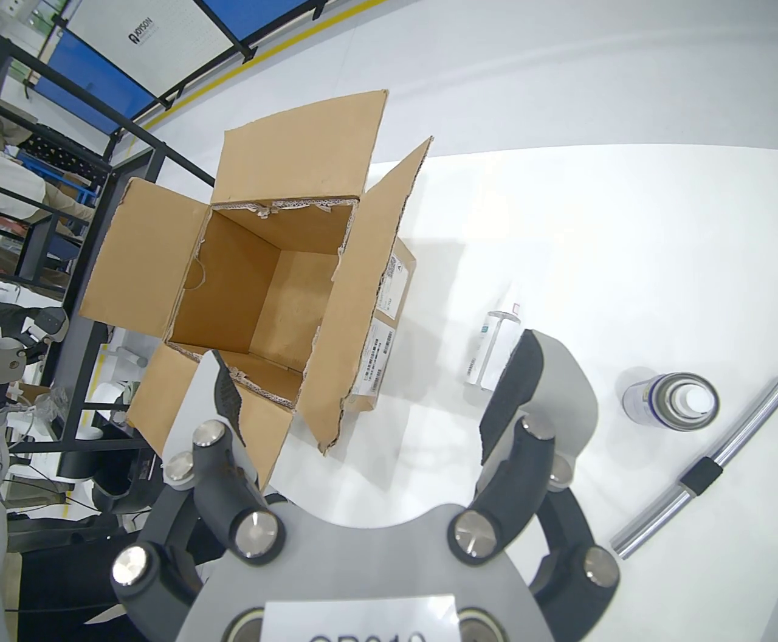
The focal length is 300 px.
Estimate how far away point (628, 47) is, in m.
0.968
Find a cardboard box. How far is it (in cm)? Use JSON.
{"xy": [287, 277], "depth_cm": 55.9}
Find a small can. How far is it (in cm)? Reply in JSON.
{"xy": [682, 402], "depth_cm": 19.8}
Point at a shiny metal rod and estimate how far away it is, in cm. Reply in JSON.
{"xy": [649, 522], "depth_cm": 25.9}
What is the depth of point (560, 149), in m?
0.381
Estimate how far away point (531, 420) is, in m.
0.075
